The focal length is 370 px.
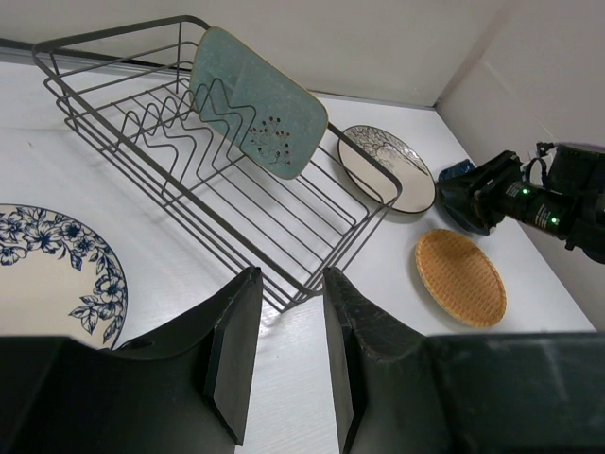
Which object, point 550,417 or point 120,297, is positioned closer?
point 550,417

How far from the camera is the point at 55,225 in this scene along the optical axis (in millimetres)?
395

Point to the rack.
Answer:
(113, 35)

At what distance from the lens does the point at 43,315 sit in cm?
35.1

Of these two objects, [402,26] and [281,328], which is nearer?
[281,328]

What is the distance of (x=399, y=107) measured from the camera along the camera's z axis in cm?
88.8

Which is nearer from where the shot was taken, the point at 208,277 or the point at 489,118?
the point at 208,277

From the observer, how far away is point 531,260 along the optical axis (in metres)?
0.747

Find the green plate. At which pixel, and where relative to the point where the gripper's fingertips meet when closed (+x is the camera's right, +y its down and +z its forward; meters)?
[260,113], offset (-0.056, -0.179, 0.359)

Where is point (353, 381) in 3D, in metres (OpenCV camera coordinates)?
(0.009, 0.028, 0.068)

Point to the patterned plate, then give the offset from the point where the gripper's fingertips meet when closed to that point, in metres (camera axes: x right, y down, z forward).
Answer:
(52, 265), offset (-0.256, 0.018, 0.229)

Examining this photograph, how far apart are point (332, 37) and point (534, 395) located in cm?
78.5

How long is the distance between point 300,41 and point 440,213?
42.2 cm

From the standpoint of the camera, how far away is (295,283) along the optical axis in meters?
0.371

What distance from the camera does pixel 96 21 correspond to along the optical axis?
1.773ft

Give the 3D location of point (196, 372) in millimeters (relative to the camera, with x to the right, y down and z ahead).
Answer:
(-20, 25, 66)

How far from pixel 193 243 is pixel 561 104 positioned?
785 mm

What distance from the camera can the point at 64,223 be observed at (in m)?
0.398

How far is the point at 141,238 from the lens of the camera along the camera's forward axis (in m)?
0.436

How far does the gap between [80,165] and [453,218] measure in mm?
622
